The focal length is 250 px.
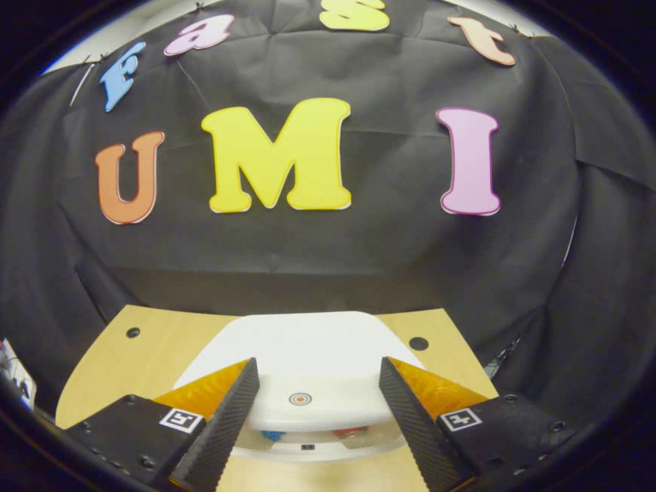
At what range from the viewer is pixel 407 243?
56.3 centimetres

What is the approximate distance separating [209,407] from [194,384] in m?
0.025

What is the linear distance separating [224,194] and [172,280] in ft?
1.161

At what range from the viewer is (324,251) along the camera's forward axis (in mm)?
589

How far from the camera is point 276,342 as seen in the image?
0.220 metres

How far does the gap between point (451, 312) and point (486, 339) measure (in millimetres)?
224

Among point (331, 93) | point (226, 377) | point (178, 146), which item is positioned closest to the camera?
point (226, 377)

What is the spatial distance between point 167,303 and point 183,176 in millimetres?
488

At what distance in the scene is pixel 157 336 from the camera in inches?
21.51

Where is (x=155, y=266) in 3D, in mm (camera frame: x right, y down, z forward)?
(-530, 62, 593)

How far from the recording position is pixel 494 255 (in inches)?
22.16

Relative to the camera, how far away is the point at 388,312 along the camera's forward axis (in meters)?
0.685

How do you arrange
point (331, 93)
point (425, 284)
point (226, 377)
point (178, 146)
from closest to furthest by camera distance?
point (226, 377)
point (331, 93)
point (178, 146)
point (425, 284)

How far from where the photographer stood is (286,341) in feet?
0.735

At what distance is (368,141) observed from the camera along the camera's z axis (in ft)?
1.573

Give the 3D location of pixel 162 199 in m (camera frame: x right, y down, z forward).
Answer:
(-0.445, -0.151, 0.525)

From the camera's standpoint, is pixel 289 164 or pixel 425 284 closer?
pixel 289 164

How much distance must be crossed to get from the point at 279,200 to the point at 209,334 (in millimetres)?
475

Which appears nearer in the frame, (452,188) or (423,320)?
(452,188)

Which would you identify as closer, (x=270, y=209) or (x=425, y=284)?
(x=270, y=209)

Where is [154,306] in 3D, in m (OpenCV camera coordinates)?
(-0.625, 0.236, 0.669)

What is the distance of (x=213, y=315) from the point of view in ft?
2.214

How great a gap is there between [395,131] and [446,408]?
550mm
